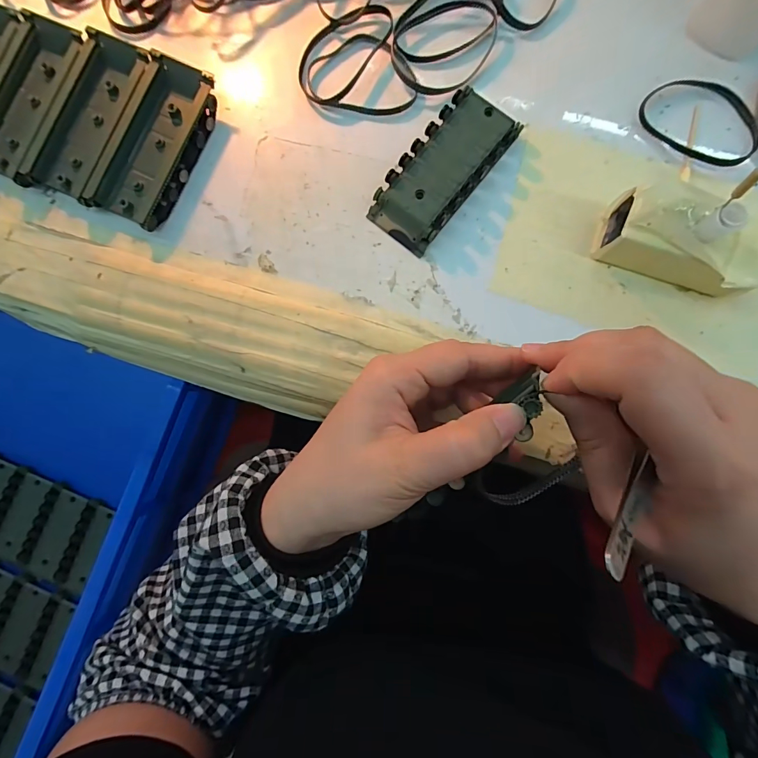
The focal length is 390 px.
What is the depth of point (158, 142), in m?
0.23
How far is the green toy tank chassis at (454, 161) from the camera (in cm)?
23.5
